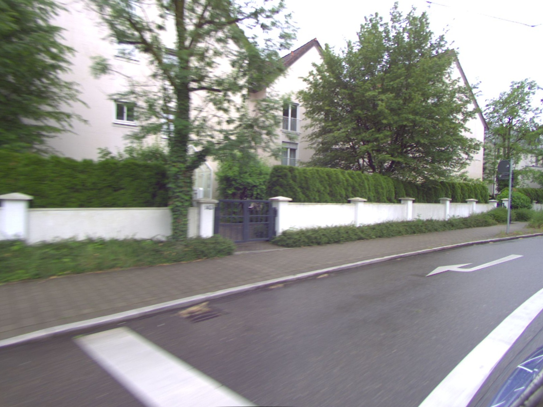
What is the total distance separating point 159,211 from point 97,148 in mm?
7282

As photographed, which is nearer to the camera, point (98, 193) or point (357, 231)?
point (98, 193)

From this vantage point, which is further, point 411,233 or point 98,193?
point 411,233

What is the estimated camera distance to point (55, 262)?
5888mm

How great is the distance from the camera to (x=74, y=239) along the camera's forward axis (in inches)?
260

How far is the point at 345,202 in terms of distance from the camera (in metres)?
12.4

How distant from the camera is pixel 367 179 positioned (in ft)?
45.4

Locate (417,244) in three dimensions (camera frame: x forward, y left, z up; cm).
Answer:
(1070, -455, -123)

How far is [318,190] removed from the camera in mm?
11874

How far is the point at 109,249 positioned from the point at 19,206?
1.77 m

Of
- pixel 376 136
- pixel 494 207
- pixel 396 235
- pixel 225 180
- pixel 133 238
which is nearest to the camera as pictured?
pixel 133 238

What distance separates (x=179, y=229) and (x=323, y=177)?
620cm

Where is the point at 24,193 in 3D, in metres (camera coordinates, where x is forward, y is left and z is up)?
(6.35, 4.80, 0.19)

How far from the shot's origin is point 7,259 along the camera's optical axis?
18.5ft

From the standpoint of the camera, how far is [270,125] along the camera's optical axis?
8.08 metres

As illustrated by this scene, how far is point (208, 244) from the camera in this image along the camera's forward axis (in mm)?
7935

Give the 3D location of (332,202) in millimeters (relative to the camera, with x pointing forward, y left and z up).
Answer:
(11888, -2118, 27)

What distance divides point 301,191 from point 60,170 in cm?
700

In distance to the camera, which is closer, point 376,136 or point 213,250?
point 213,250

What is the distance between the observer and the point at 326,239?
33.9 ft

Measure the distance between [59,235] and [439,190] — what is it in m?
17.5

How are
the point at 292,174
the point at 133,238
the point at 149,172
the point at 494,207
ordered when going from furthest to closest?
the point at 494,207, the point at 292,174, the point at 149,172, the point at 133,238

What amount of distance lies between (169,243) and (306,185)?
5387 millimetres
